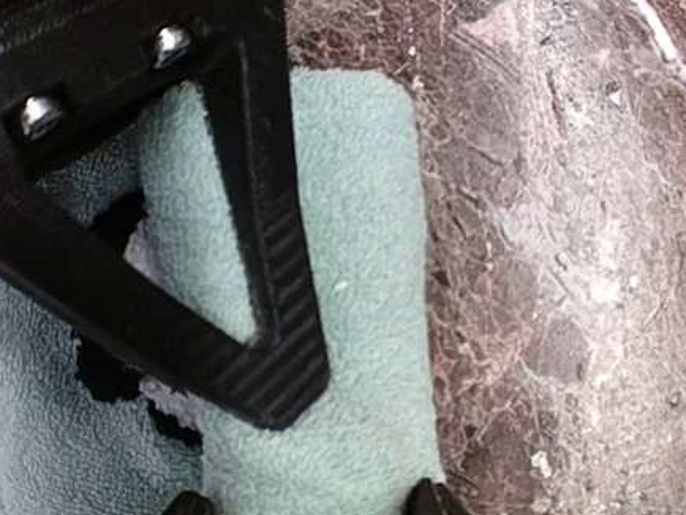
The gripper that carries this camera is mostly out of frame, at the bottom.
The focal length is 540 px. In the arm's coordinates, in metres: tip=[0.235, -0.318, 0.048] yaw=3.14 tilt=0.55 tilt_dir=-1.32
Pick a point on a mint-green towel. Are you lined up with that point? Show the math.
Mint-green towel: at (354, 207)
Where the gripper would land: (314, 511)
Gap right in the image ≈ 0.008 m
Gap up in the image ≈ 0.057 m
Image right, in the arm's axes = (cos(yaw), sin(yaw)) = (cos(3.14), sin(3.14)) = (-1.000, 0.002)
Image up, in the arm's axes = (-sin(yaw), cos(yaw)) = (-0.002, -1.000)
Move = gap right × image right + gap up × image up = 0.008 × (-1.000, 0.002) + 0.057 × (-0.002, -1.000) = (-0.008, -0.057) m
Target = tip + move = (0.235, -0.318) + (-0.008, -0.057) = (0.227, -0.375) m
Length of the move = √((-0.008)² + (-0.057)²) = 0.058 m
Lined up (within 0.02 m)? 0.058 ≥ 0.02, so no
